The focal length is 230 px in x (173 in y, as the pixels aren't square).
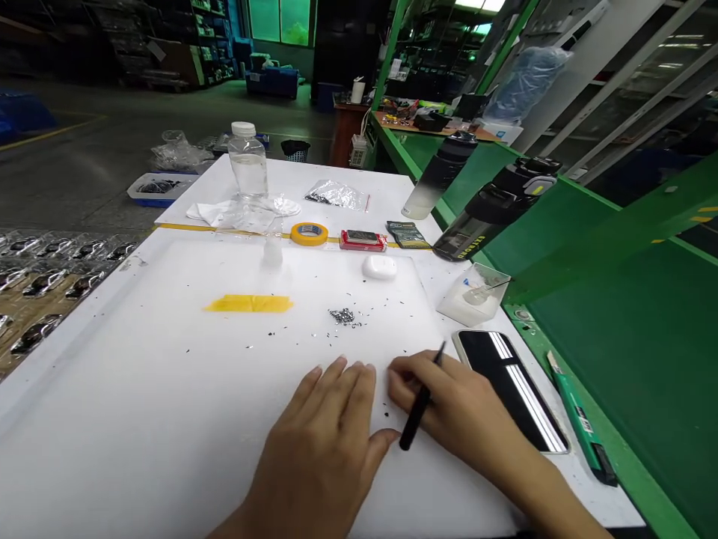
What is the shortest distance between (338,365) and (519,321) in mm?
314

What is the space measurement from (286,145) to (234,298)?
2236 millimetres

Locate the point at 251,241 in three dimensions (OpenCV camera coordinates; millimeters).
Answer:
(-196, -68, 400)

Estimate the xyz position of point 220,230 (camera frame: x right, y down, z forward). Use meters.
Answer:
(-0.265, -0.100, 0.411)

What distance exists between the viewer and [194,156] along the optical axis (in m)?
1.75

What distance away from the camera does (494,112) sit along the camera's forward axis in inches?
60.51

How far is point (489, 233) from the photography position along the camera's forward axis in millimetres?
430

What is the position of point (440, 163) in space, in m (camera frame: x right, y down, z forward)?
(0.156, -0.274, 0.480)

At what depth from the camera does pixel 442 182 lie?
51.0cm

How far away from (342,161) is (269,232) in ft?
5.36

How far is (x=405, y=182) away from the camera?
0.75m

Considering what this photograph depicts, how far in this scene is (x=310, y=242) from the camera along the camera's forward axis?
433 mm

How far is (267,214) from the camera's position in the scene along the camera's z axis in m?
0.47

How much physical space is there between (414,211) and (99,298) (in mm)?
613

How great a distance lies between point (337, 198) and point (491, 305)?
44.2 centimetres

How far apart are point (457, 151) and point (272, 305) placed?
0.48 meters

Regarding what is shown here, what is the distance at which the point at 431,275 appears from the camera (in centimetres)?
43.7

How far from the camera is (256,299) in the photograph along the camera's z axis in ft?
0.99
